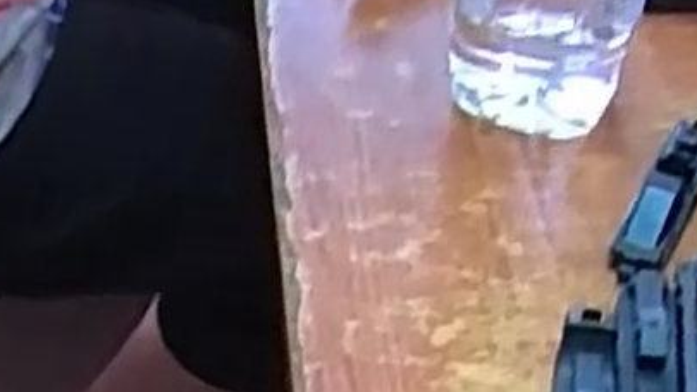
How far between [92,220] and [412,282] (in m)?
0.29

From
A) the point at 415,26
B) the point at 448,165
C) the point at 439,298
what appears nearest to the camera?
the point at 439,298

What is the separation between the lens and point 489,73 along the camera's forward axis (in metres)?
0.48

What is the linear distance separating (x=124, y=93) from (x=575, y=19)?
312 millimetres

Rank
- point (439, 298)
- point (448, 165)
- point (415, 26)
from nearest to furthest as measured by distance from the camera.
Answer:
point (439, 298), point (448, 165), point (415, 26)

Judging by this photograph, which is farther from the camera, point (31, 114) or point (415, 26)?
point (31, 114)

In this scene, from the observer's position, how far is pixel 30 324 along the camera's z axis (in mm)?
863

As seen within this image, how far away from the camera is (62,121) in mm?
694

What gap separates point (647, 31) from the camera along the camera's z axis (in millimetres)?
516

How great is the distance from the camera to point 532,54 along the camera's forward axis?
472mm

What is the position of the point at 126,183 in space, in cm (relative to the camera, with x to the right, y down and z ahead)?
(-11.2, -0.6, 65.5)

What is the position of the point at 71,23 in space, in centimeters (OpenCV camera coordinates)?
(-15.1, -9.4, 71.3)

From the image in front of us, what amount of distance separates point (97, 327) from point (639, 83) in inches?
19.16

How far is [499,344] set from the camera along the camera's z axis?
1.310ft

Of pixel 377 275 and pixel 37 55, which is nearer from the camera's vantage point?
pixel 377 275

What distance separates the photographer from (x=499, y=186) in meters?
0.45

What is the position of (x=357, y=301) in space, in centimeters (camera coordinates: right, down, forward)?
(0.3, 3.3, 40.4)

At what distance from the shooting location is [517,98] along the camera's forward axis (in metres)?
0.48

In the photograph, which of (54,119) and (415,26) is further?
(54,119)

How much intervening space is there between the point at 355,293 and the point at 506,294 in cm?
5.0

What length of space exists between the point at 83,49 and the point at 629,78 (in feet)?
1.09

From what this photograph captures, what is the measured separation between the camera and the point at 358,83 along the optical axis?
0.49 meters

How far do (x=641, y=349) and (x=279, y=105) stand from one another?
0.544 feet
